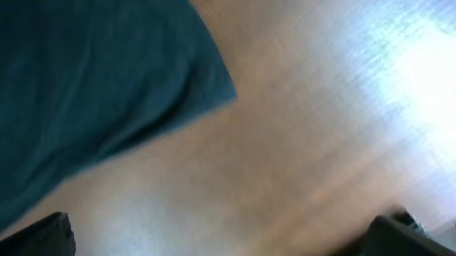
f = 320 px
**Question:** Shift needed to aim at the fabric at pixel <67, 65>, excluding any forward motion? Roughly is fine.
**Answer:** left by 12 centimeters, up by 0 centimeters

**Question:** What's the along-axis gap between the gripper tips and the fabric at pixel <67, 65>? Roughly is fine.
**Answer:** roughly 17 centimeters

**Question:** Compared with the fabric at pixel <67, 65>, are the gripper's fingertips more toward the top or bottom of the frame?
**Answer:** bottom

